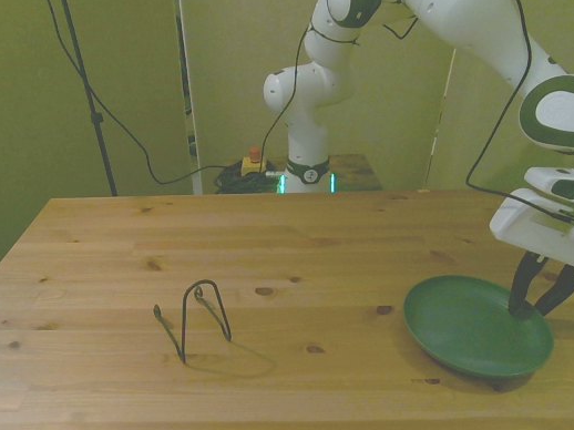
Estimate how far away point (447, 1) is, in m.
0.61
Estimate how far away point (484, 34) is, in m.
0.64
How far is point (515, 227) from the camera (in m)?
0.57
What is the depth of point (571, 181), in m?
0.52
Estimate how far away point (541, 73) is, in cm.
64.2
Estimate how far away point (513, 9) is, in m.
0.62
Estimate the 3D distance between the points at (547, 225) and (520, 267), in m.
0.08
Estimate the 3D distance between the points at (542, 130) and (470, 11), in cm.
20.3
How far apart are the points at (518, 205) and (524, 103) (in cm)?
13.8
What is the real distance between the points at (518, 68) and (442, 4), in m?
0.16
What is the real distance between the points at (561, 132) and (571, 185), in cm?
6.7
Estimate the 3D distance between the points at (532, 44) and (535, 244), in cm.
31.1
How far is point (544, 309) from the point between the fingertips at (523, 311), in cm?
2.6
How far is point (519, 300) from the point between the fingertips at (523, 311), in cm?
2.9
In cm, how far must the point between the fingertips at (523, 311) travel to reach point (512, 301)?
3.0
